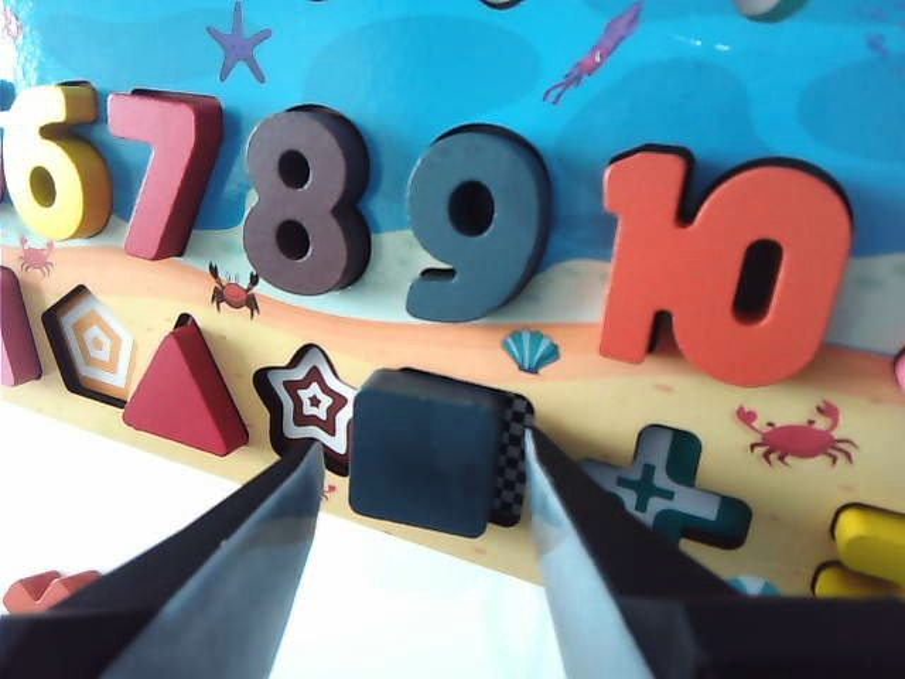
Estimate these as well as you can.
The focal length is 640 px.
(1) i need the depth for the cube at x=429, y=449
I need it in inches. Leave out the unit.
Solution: 5.6
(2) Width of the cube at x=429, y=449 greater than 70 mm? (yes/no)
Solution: No.
